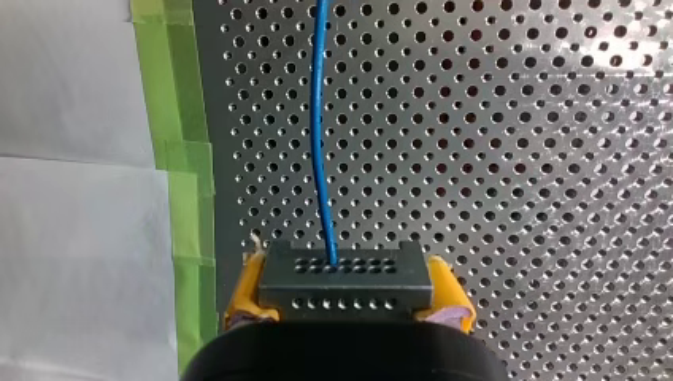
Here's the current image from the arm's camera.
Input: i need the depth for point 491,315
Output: About 0.425 m
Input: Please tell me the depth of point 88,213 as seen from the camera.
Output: About 0.447 m
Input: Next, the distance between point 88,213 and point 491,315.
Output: About 0.380 m
